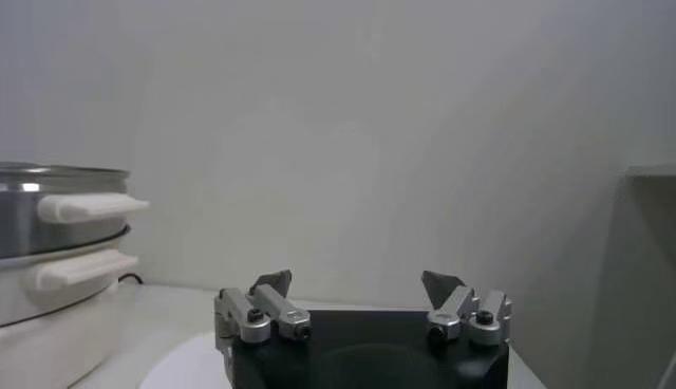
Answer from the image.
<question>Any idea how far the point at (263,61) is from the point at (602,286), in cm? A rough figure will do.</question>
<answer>72 centimetres</answer>
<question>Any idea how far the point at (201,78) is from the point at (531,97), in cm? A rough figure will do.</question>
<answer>58 centimetres</answer>
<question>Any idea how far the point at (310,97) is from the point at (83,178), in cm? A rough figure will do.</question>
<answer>38 centimetres</answer>
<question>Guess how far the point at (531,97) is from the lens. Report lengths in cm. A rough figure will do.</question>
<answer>58 centimetres</answer>
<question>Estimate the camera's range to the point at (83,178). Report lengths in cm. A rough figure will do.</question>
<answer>32 centimetres</answer>
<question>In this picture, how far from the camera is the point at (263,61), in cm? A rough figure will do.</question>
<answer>61 centimetres</answer>
